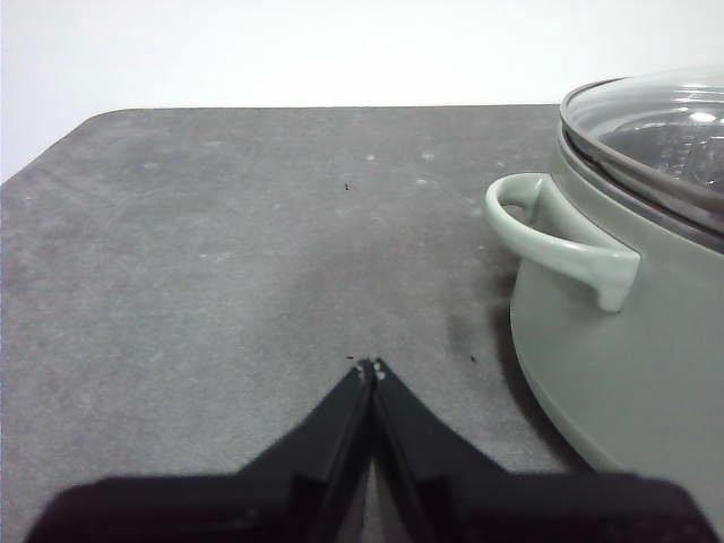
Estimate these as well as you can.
<question>How far back from pixel column 560, row 430 is pixel column 132, row 216 along the optical axis in inches?</question>
<answer>8.6</answer>
<question>distance camera pixel column 626, row 162
(in inches)</question>
<answer>7.2</answer>
<question>Next, the distance between pixel column 132, row 216 and pixel column 445, row 209. (in inches)</question>
<answer>11.1</answer>
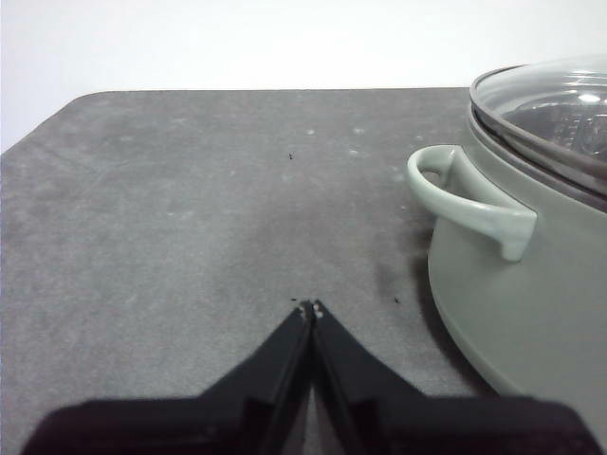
<question>distance camera pixel column 248, row 33
(in inches)</question>
<answer>27.4</answer>
<question>Next, the distance between pixel column 59, row 118 and pixel column 331, row 337. (in inches)</question>
<answer>26.0</answer>
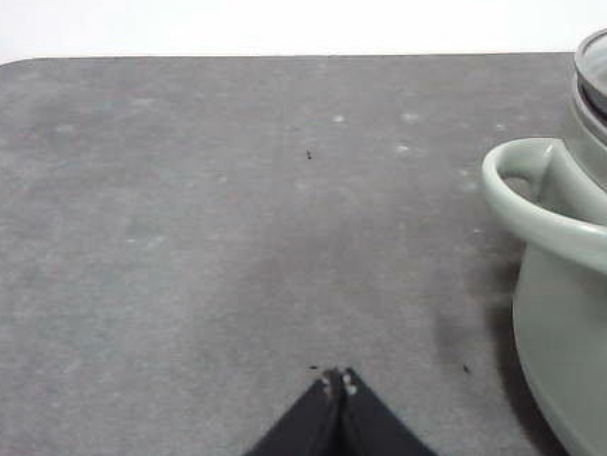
<question>distance camera pixel column 172, row 438
(in inches)</question>
<answer>10.7</answer>
<question>Next, the distance between pixel column 551, row 51 and pixel column 518, row 314. (in inches)</question>
<answer>22.7</answer>
